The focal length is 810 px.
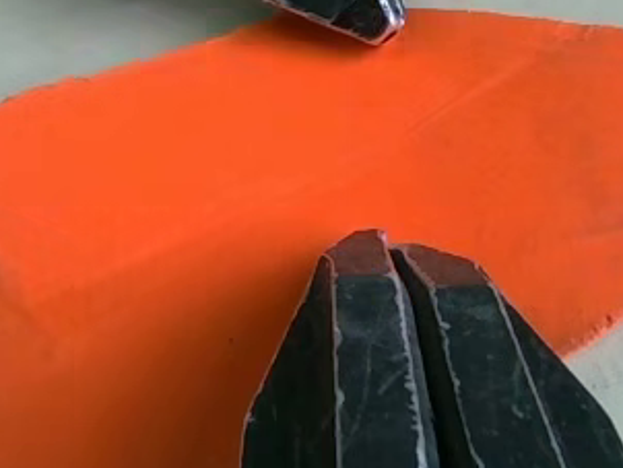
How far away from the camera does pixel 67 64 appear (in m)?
0.131

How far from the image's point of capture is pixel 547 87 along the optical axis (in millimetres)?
120

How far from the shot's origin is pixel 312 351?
2.82 inches

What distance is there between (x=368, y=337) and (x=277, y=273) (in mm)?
40

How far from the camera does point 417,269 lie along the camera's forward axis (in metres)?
0.082

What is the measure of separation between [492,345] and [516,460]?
12mm

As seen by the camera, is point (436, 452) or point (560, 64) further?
point (560, 64)

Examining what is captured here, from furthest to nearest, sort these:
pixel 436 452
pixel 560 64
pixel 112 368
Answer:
pixel 560 64
pixel 112 368
pixel 436 452

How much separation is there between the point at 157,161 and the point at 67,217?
0.015 m

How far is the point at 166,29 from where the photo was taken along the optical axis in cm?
13.5

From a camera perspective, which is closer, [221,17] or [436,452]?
[436,452]

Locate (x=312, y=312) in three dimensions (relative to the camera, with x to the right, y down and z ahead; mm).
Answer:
(0, 7, 76)

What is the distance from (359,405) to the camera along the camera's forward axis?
64mm

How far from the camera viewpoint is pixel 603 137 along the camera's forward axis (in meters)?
0.112

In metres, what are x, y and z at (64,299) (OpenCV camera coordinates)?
(-0.032, 0.008, 0.106)

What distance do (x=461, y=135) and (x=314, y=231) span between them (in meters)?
0.027

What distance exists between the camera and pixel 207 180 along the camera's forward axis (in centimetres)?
11.7

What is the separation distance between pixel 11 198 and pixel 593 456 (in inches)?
3.39

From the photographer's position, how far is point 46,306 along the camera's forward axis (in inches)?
4.15

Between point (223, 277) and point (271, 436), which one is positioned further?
point (223, 277)

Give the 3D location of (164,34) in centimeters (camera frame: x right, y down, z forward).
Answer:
(-2.5, -3.4, 13.5)

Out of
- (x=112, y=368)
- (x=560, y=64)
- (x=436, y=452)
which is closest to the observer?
(x=436, y=452)

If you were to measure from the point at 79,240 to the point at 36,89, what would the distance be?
0.088ft
